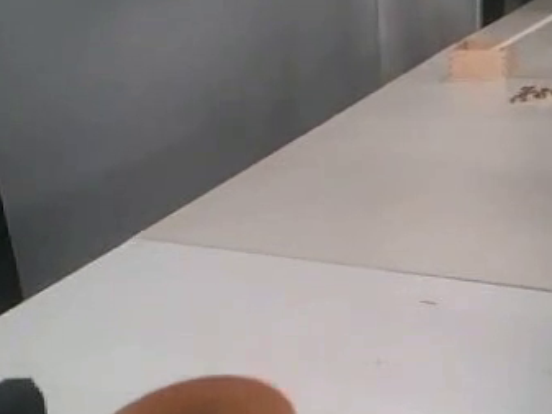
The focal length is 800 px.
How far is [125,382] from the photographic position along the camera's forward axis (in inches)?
24.91

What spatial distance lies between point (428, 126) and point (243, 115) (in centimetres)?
60.2

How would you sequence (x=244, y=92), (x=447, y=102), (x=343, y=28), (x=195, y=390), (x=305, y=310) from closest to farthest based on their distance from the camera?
(x=195, y=390) → (x=305, y=310) → (x=447, y=102) → (x=244, y=92) → (x=343, y=28)

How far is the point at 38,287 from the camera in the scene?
1.312 metres

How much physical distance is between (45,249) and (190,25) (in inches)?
20.74

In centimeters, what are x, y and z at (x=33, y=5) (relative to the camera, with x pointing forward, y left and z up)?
(125.3, 35.8, 30.0)

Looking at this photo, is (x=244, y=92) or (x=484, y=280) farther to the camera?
(x=244, y=92)

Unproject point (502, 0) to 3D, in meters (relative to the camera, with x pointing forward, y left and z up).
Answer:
(2.960, -0.841, 0.768)

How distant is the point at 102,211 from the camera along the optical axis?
141.2 centimetres

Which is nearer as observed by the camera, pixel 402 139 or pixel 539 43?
pixel 402 139

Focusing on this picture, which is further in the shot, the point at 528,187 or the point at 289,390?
the point at 528,187

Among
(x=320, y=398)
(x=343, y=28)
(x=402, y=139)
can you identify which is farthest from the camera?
(x=343, y=28)

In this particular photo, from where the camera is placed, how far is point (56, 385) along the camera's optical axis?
64.0cm

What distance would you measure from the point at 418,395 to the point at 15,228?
0.878 m

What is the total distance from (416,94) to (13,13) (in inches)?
27.01

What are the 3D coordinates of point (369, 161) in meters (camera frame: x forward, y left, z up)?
(1.101, -0.128, 0.063)

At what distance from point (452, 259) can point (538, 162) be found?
1.044ft

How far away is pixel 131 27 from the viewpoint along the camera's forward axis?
4.703 ft

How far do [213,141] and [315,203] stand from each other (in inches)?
28.90

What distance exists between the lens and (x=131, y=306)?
75.5 centimetres

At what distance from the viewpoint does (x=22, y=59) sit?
1.246 meters

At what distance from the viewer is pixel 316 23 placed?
78.73 inches

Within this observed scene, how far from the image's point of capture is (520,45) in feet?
6.070
